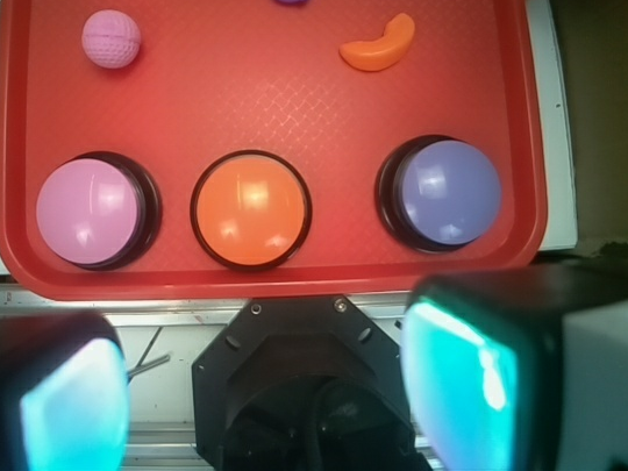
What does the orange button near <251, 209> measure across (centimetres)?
8.2
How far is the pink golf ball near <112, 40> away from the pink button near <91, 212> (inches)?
4.9
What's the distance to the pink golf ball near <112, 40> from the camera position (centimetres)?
27.0
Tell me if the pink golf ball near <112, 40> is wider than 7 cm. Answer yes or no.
No.
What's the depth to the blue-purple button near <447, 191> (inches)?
10.4
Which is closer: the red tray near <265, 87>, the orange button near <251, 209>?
orange button
